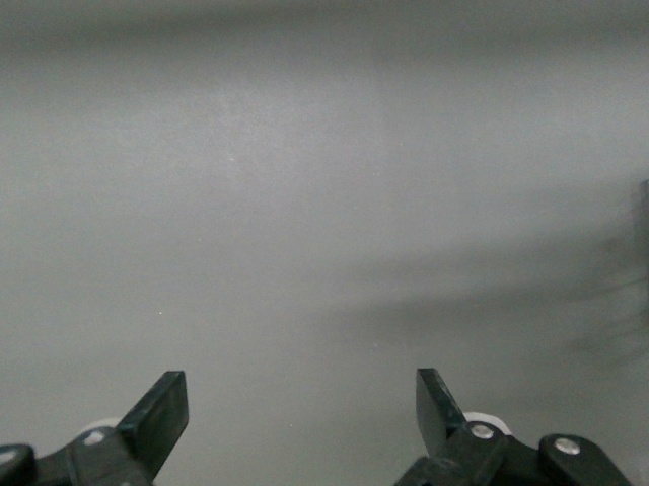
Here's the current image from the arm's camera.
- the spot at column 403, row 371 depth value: 59.4 centimeters
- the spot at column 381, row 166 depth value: 54.2 centimeters
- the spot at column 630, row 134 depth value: 53.5 centimeters
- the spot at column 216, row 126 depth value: 53.2 centimeters
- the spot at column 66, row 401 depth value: 60.1 centimeters
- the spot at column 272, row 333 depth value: 58.3 centimeters
